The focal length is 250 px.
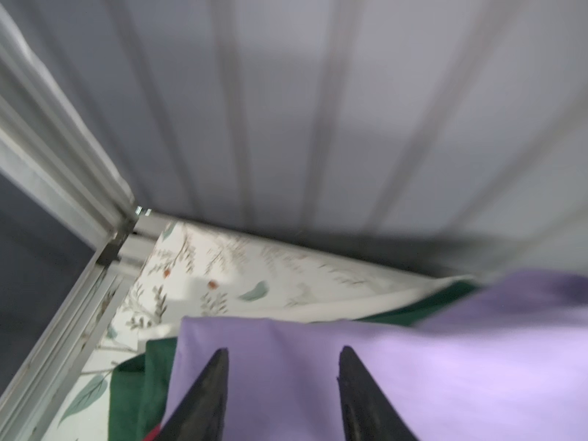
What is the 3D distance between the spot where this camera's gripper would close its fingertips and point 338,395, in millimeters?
44

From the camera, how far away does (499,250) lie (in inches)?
8.21

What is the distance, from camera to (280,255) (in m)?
0.236

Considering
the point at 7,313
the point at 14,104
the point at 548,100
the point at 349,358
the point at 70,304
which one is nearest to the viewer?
the point at 349,358

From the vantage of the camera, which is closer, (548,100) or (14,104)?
(548,100)

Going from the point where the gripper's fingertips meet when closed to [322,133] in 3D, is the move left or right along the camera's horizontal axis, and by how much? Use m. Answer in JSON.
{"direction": "right", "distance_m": 0.023}

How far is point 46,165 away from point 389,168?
0.267 m

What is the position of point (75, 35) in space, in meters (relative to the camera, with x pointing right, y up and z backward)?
(-0.124, 0.098, -0.134)

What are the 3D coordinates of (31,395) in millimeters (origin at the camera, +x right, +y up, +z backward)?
(-219, -136, -194)

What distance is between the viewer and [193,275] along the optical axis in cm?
21.7

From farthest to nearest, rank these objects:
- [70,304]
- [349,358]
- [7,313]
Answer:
[70,304] → [7,313] → [349,358]

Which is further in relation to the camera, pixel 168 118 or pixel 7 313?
pixel 7 313

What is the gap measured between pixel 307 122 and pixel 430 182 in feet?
0.293

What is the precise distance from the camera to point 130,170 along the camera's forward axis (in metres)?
0.224

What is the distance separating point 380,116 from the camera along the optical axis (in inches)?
5.46

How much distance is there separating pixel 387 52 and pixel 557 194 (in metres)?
0.135

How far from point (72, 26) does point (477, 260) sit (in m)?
0.326

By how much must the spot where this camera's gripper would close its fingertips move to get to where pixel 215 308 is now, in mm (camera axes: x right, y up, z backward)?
(-60, -18, -110)

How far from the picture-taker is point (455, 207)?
18.1cm

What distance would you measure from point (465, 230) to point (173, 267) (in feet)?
0.803

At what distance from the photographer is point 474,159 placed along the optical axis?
0.149 metres

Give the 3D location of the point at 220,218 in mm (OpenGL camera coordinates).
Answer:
(-78, 2, -256)

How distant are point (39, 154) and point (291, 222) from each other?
21.0cm

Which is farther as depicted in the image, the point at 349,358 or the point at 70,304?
the point at 70,304

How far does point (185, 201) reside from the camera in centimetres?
24.5

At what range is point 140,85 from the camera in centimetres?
15.2

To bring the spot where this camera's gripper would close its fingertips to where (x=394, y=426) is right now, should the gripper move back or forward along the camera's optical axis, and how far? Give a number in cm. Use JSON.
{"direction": "back", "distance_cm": 3.2}
